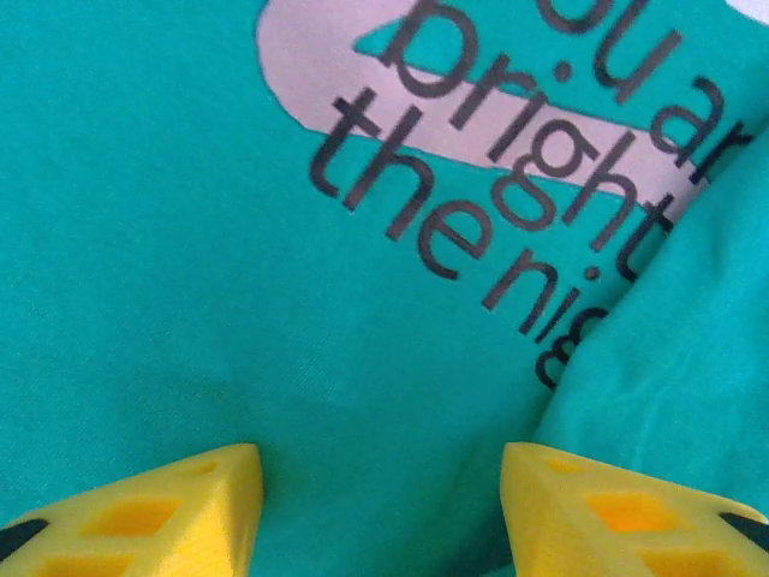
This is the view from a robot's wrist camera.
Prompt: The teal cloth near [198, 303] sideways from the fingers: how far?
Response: Looks like 3.0 cm to the left.

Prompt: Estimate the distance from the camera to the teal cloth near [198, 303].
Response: Roughly 7.7 cm.

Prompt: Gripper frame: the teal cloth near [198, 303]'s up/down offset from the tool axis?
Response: Shift 3.7 cm up to line up.

